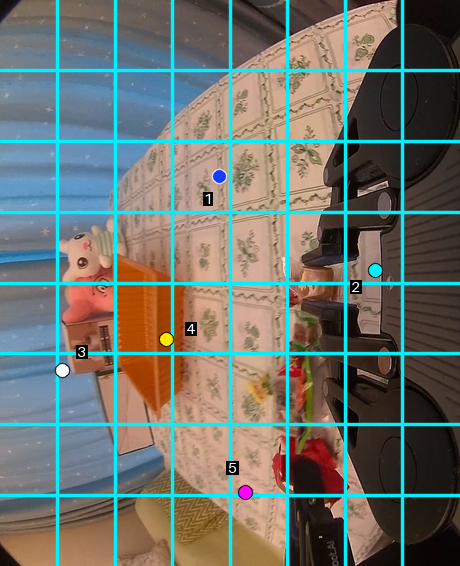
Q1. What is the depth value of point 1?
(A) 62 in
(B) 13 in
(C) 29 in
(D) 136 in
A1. B

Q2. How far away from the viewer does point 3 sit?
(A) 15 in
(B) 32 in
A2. B

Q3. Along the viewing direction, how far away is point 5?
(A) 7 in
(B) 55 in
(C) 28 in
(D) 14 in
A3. D

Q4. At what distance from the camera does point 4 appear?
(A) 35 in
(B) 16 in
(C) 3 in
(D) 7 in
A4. B

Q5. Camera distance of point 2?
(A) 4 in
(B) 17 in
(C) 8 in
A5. C

